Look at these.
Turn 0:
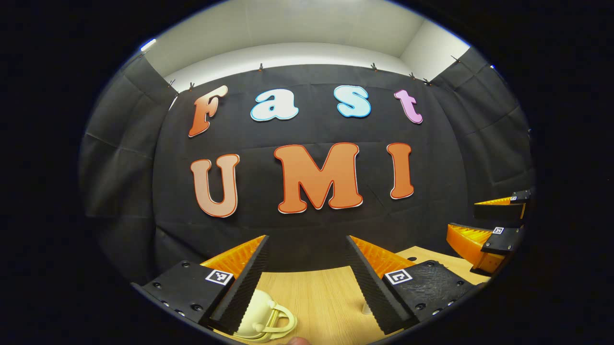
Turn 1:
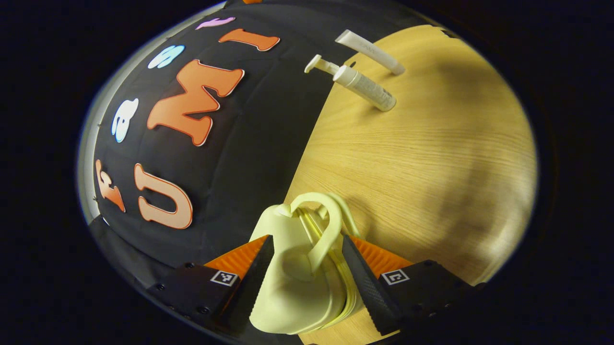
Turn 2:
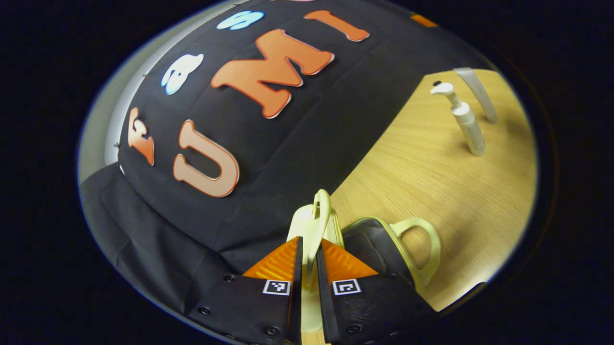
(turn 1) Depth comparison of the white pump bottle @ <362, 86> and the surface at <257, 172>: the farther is the surface at <257, 172>.
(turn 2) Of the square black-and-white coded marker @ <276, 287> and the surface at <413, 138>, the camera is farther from the surface at <413, 138>.
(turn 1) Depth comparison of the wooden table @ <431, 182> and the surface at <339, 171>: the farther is the surface at <339, 171>.
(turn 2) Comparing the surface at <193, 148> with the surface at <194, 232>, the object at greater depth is the surface at <194, 232>.
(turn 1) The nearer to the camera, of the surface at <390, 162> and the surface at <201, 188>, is the surface at <390, 162>.
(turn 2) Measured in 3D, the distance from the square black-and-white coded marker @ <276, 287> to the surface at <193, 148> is 27 inches.
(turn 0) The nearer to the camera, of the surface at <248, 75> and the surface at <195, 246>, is the surface at <195, 246>.
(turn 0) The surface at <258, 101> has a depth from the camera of 28 inches.
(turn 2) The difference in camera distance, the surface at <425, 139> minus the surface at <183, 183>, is -8 inches.
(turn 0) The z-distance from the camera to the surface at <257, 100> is 28 inches.
